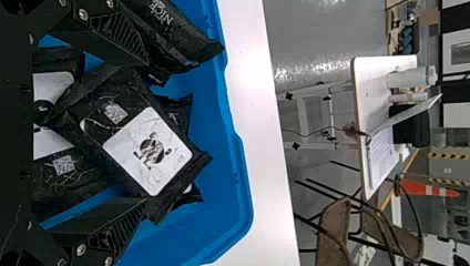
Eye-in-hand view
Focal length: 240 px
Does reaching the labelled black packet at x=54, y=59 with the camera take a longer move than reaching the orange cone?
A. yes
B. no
B. no
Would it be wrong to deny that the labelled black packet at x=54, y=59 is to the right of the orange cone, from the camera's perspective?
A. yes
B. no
B. no
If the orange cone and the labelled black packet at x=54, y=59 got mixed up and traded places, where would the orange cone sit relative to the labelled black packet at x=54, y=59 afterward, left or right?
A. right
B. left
B. left
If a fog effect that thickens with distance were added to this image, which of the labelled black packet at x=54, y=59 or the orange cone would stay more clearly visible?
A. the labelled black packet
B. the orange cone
A. the labelled black packet
